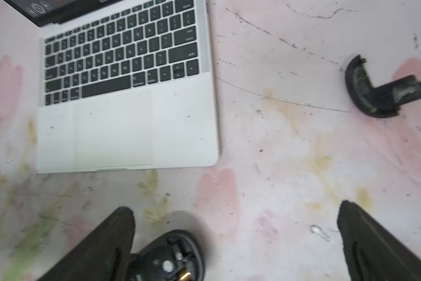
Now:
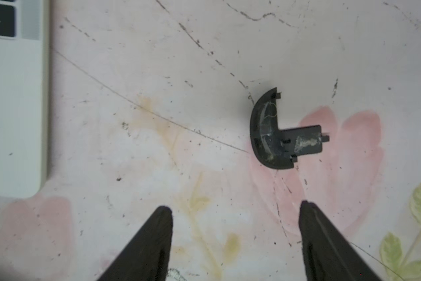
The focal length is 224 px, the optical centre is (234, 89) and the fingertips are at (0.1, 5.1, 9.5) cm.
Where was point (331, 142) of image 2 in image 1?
out of view
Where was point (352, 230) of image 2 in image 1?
out of view
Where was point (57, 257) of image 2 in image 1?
[231, 215]
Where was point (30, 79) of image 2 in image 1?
[207, 93]
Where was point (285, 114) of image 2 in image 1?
[375, 73]
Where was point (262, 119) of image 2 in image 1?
[356, 83]
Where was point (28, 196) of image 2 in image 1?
[211, 165]
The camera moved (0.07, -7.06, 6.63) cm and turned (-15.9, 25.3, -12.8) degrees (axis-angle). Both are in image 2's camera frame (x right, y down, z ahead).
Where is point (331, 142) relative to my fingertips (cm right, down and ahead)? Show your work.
Match in image 1: out of view, so can't triangulate
Depth ≈ 16.5 cm
Right of the camera ≈ 7.2 cm
Down from the camera ≈ 3.7 cm
Offset = (right, down, depth) - fingertips = (7.2, 3.7, 16.5) - (0.1, 5.1, 9.5) = (7.1, -1.4, 7.0) cm
If I closed now, would that point be between the fingertips? no
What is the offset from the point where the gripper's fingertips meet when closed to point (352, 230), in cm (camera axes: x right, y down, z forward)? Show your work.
Match in image 1: out of view, so can't triangulate
Depth ≈ 17.7 cm
Right of the camera ≈ 9.4 cm
Down from the camera ≈ 10.5 cm
Offset = (right, down, depth) - fingertips = (9.4, 10.5, 17.7) - (0.1, 5.1, 9.5) = (9.3, 5.4, 8.2) cm
If I closed now, would that point be between the fingertips? no
